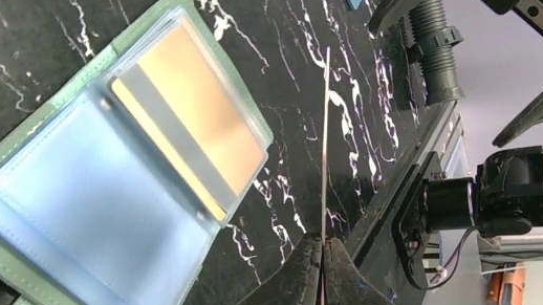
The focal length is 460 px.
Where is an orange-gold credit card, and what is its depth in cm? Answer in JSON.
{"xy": [171, 93], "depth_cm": 21.3}
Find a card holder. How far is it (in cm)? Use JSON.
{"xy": [79, 201], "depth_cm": 17.6}
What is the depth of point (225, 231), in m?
0.256
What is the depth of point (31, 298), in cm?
15.9
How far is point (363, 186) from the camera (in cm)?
42.8
